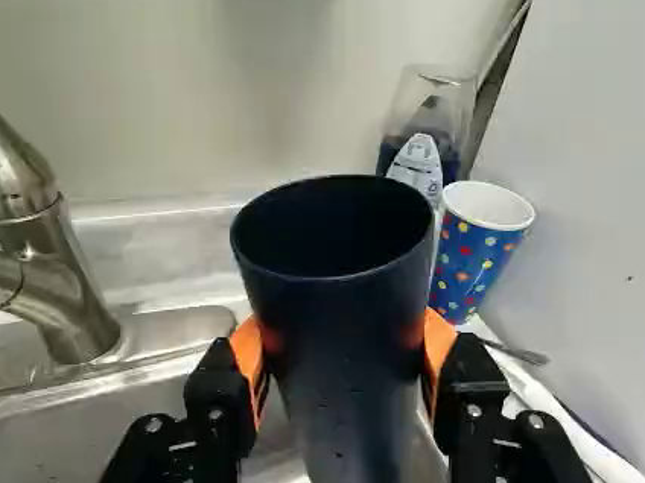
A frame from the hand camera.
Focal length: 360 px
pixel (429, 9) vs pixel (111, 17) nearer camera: Pixel (111, 17)
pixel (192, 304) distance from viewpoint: 401 millimeters
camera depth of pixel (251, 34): 331 millimeters
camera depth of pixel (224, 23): 321 millimeters
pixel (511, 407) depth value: 327 millimeters
